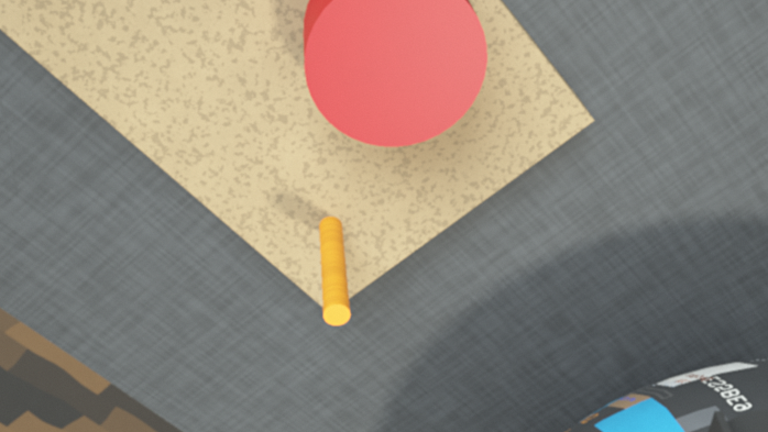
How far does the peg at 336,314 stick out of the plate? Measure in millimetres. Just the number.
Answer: 53
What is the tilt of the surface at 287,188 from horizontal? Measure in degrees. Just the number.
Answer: 0
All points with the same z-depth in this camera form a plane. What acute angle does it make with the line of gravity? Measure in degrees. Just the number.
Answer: 58
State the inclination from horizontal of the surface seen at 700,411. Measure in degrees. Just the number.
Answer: 77
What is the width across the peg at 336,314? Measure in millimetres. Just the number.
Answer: 9
